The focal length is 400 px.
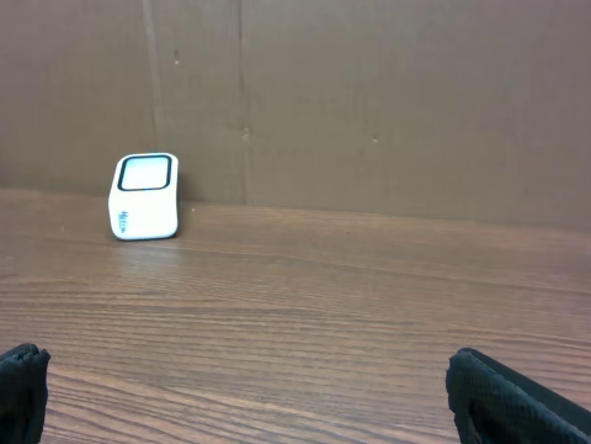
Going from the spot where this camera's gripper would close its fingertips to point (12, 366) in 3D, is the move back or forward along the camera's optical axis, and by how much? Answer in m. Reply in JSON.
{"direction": "back", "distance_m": 0.018}

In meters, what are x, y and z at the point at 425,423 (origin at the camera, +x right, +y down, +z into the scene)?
(0.093, 0.146, 0.298)

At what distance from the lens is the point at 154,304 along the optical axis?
16.11 inches

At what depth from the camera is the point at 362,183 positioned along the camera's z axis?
2.015ft

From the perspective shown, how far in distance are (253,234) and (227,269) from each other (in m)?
0.093

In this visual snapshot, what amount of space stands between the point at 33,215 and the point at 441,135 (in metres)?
0.626

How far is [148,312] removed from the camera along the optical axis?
39.6 cm

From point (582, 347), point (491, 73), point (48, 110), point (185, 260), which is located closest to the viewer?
point (582, 347)

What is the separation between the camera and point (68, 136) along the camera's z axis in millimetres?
655

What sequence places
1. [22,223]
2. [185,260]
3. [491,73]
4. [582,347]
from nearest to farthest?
1. [582,347]
2. [185,260]
3. [491,73]
4. [22,223]

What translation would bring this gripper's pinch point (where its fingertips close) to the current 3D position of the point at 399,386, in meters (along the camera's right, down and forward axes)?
(0.092, 0.097, 0.234)

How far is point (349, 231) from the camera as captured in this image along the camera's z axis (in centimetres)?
57.5

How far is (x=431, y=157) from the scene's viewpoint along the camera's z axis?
23.00 inches

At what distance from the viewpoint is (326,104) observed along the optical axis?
573 millimetres

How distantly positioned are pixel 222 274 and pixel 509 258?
35.4 cm

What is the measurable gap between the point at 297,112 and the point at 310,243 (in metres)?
0.194

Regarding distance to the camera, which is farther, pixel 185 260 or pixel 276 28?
pixel 276 28

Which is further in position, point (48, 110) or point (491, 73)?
point (48, 110)

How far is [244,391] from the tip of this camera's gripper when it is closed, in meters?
0.245

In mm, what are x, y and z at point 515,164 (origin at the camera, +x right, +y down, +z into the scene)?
(298, -78, 573)

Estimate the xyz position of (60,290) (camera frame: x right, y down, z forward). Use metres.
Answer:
(-0.262, 0.077, 0.422)

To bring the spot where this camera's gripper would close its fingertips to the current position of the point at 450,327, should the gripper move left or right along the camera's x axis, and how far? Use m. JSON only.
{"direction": "right", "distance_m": 0.155}

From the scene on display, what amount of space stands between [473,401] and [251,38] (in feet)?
1.821

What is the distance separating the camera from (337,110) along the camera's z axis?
0.575m

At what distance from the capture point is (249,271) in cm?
47.3

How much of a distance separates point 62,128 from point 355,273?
549 mm
